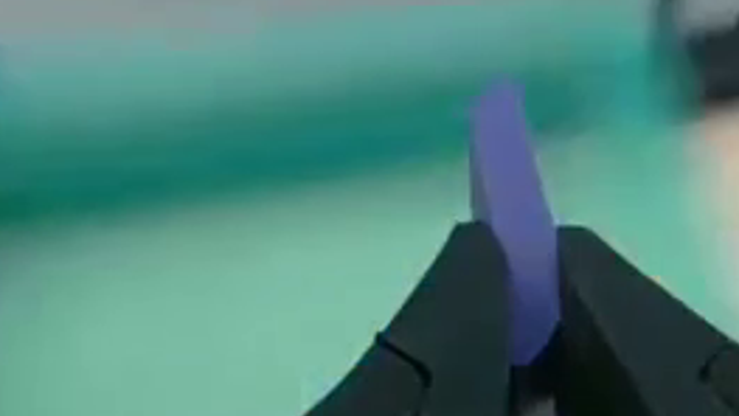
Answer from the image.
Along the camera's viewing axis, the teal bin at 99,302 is 0.252 meters out.
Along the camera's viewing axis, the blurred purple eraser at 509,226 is 0.103 meters out.
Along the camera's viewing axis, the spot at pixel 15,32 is 1.493 meters out.
